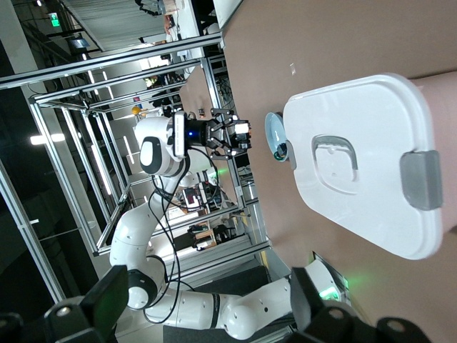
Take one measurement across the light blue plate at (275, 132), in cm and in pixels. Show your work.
True size ~ 13.0 cm
Opposite edges: (271, 112), (278, 145)
Size in the image = sqrt((278 - 271)**2 + (145 - 112)**2) = 34 px
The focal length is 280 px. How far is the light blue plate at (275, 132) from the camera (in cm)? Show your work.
Distance = focal length * true size / size in the image = 280 * 13.0 / 34 = 107.1 cm
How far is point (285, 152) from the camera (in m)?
0.985
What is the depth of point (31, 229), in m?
1.397
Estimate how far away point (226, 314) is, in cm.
86.7
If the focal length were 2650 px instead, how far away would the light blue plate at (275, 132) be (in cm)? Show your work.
Distance = focal length * true size / size in the image = 2650 * 13.0 / 34 = 1013.2 cm
